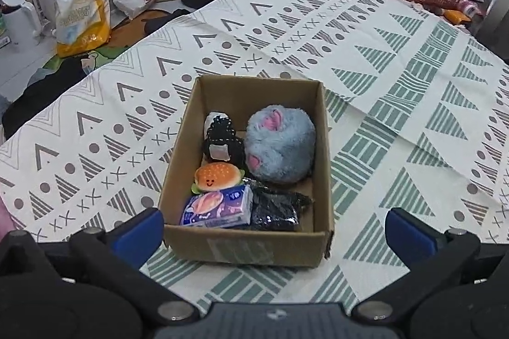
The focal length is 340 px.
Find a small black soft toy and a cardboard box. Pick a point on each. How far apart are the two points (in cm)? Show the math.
Small black soft toy: pixel (222, 145), depth ≈ 38.8 cm
Cardboard box: pixel (237, 95), depth ≈ 41.7 cm
Difference across the image ≈ 6.1 cm
Depth difference = 41.7 − 38.8 = 2.9 cm
Distance = √(difference across the image² + depth difference²) = √(6.1² + 2.9²) = 6.8 cm
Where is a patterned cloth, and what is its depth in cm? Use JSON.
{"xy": [440, 132], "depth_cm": 47.5}
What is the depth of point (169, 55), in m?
0.545
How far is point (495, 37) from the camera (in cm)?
100.5
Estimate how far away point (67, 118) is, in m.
0.442
